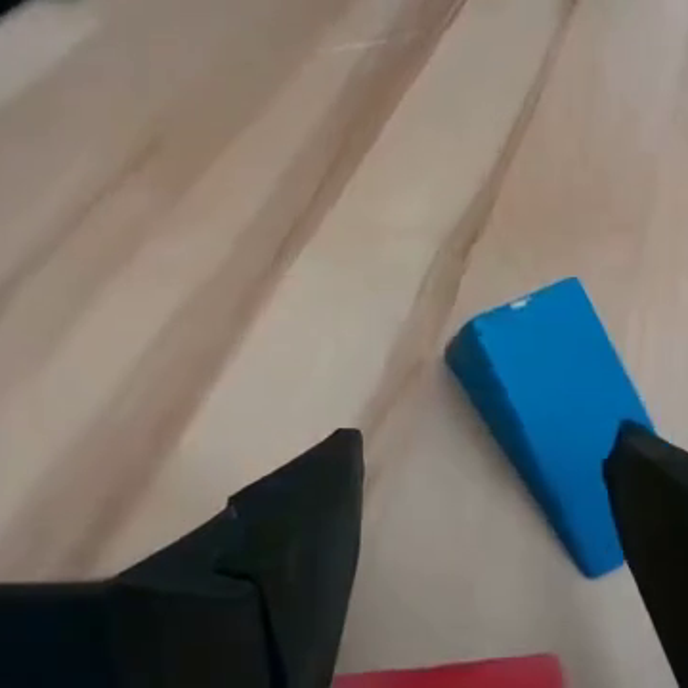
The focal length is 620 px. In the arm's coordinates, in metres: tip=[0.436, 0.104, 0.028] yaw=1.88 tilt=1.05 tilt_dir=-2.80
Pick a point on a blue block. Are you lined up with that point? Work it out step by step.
Blue block: pixel (532, 360)
Going straight down, the gripper lands at: (483, 525)
Error right in the image ≈ 0.010 m
Error up in the image ≈ 0.026 m
Image right, in the arm's axes = (cos(yaw), sin(yaw)) = (cos(1.88), sin(1.88)) = (-0.304, 0.953)
Image up, in the arm's axes = (-sin(yaw), cos(yaw)) = (-0.953, -0.304)
Move = error right × image right + error up × image up = 0.010 × (-0.304, 0.953) + 0.026 × (-0.953, -0.304) = (-0.028, 0.002) m
Goal = tip + move = (0.436, 0.104) + (-0.028, 0.002) = (0.408, 0.106) m
Length of the move = √((-0.028)² + 0.002²) = 0.028 m
Lined up (within 0.02 m)? 0.028 ≥ 0.02, so no
